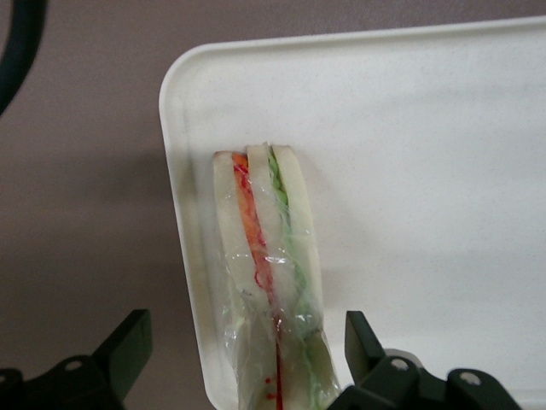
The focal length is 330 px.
Can you estimate how far the tray located at (x=426, y=171) is from point (x=85, y=147) (m)? Roughly is fine.

0.21 m

Quick one: the wrapped sandwich located at (x=271, y=282) or the tray located at (x=426, y=171), which is farther out from the camera?

The tray

What's the straight distance from the wrapped sandwich located at (x=271, y=282) over to point (x=188, y=142) (m)? Roughly is fine.

0.10 m

How far is point (x=85, y=147) from where the picture was taken (m)? Roughly is fine.

0.21 m

Find the depth of point (x=147, y=166). [m] Roughly is fine.

0.21 m

